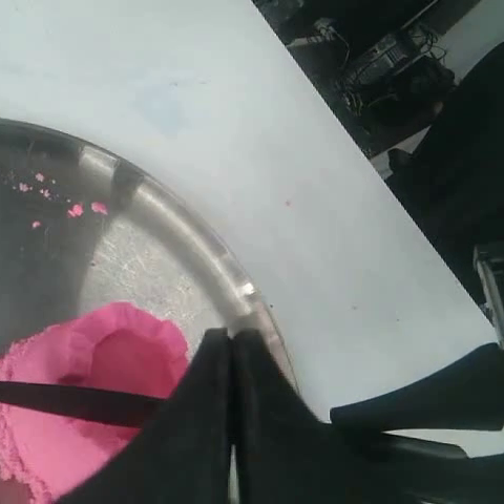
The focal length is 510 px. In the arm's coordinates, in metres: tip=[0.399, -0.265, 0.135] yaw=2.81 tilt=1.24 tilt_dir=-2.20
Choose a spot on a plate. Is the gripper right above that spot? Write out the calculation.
Plate: pixel (164, 215)
Where the gripper would land: (35, 480)
Offset right in the image: about 0.034 m
Offset up in the image: about 0.145 m
Image right, in the arm's axes = (cos(yaw), sin(yaw)) = (cos(2.81), sin(2.81)) = (-0.946, 0.326)
Image up, in the arm's axes = (-sin(yaw), cos(yaw)) = (-0.326, -0.946)
Move = offset right * image right + offset up * image up = 0.034 * (-0.946, 0.326) + 0.145 * (-0.326, -0.946) = (-0.079, -0.126) m
Goal = tip + move = (0.399, -0.265) + (-0.079, -0.126) = (0.320, -0.391) m
Distance to move = sqrt((-0.079)^2 + (-0.126)^2) = 0.149 m
Lined up (within 0.02 m)? 0.149 >= 0.02, so no
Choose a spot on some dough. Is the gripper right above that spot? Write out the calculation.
Dough: pixel (65, 441)
Where the gripper would land: (35, 480)
Offset right in the image: about 0.002 m
Offset up in the image: about 0.010 m
Image right, in the arm's axes = (cos(yaw), sin(yaw)) = (cos(2.81), sin(2.81)) = (-0.946, 0.326)
Image up, in the arm's axes = (-sin(yaw), cos(yaw)) = (-0.326, -0.946)
Move = offset right * image right + offset up * image up = 0.002 * (-0.946, 0.326) + 0.010 * (-0.326, -0.946) = (-0.005, -0.009) m
Goal = tip + move = (0.399, -0.265) + (-0.005, -0.009) = (0.394, -0.274) m
Distance to move = sqrt((-0.005)^2 + (-0.009)^2) = 0.010 m
Lined up (within 0.02 m)? 0.010 < 0.02, so yes
